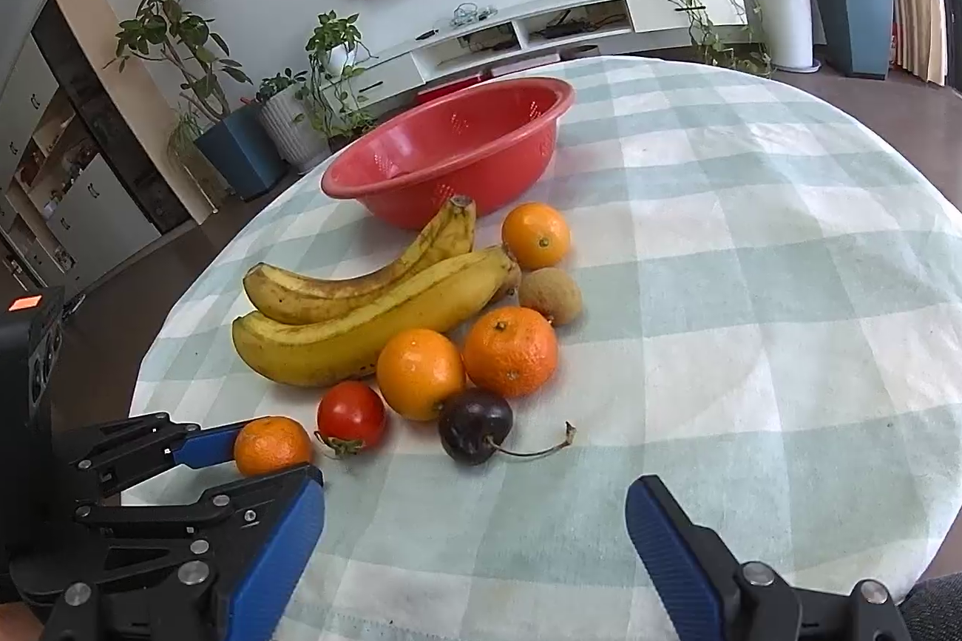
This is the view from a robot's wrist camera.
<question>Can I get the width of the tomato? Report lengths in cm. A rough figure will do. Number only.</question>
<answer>3</answer>
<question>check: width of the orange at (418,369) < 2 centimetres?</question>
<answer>nope</answer>
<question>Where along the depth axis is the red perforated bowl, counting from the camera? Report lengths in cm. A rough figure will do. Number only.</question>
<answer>35</answer>
